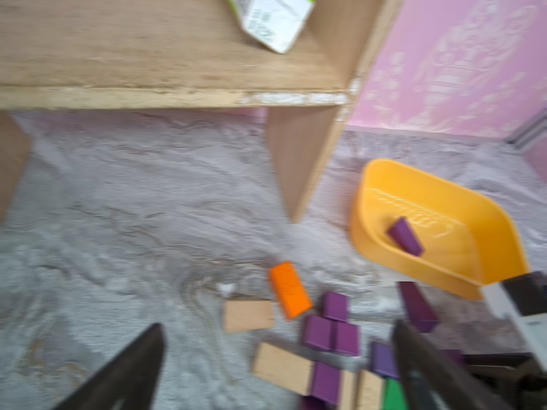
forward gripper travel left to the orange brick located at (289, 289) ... 145 mm
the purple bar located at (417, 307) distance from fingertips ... 300 mm
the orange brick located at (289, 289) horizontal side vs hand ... right
